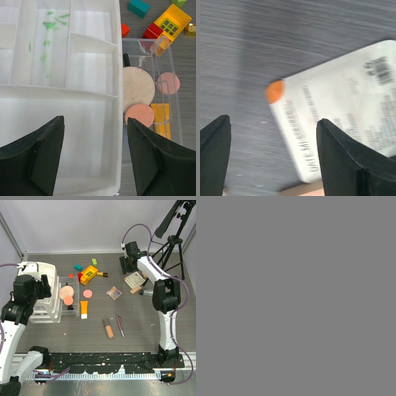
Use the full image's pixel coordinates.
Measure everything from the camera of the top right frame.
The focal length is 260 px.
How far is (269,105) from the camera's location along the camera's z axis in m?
0.223

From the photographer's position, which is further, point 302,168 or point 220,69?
point 302,168

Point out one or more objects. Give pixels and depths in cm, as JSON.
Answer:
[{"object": "white sachet", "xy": [352, 107], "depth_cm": 22.4}]

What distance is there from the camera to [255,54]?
0.687 ft

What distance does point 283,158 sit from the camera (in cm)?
23.8

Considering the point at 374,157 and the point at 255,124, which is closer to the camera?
the point at 374,157

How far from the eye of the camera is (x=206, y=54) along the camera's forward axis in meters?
0.208

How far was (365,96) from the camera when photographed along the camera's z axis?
0.727 feet

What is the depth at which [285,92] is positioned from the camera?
21.7cm

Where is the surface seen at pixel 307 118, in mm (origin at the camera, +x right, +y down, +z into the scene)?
(8, 17, 224)

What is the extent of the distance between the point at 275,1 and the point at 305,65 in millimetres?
55

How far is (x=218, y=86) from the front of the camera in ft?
0.708

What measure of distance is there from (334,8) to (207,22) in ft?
0.326

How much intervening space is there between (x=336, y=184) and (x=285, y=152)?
0.447 feet

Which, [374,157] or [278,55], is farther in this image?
[278,55]

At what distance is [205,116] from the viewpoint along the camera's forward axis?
22.3 cm

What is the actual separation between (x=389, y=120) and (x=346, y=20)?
0.299 feet

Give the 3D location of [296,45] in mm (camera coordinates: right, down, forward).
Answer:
(-1, -42, 209)
